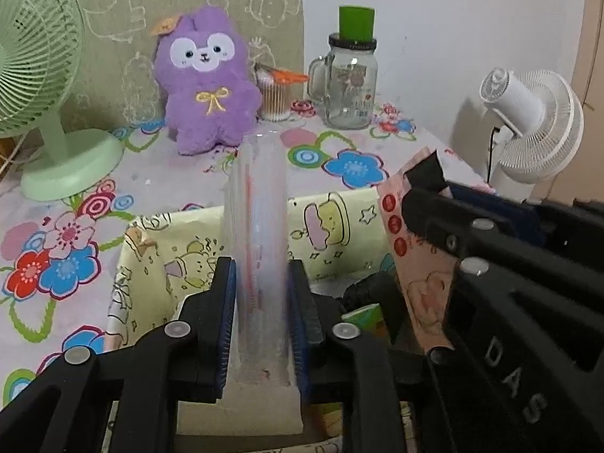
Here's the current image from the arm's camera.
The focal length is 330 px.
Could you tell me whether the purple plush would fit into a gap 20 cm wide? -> Yes
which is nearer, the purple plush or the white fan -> The purple plush
